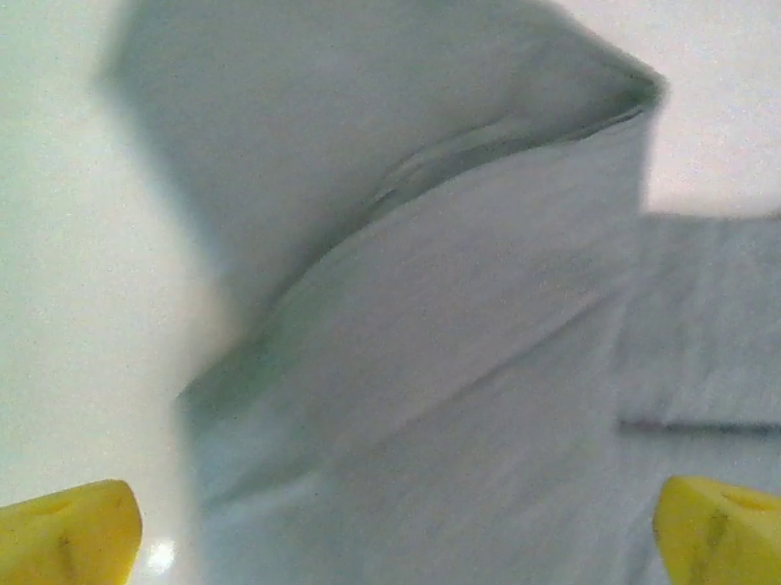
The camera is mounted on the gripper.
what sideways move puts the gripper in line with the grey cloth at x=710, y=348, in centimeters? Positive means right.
13.8

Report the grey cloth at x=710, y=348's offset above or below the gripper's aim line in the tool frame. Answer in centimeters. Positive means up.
-3.8

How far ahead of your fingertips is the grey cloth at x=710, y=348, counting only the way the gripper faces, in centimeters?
12.6

